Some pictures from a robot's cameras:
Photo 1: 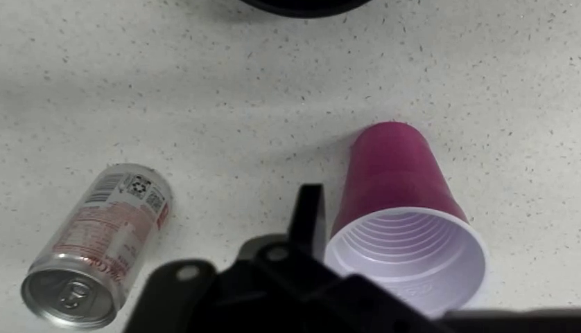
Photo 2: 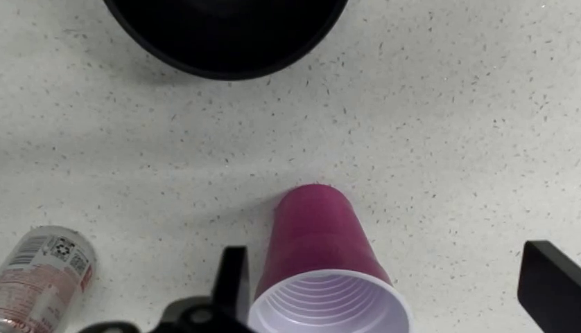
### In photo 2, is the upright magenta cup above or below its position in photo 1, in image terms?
below

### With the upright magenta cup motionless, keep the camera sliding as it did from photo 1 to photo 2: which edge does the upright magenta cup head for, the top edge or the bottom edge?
the bottom edge

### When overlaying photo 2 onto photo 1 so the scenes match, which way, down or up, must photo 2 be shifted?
up

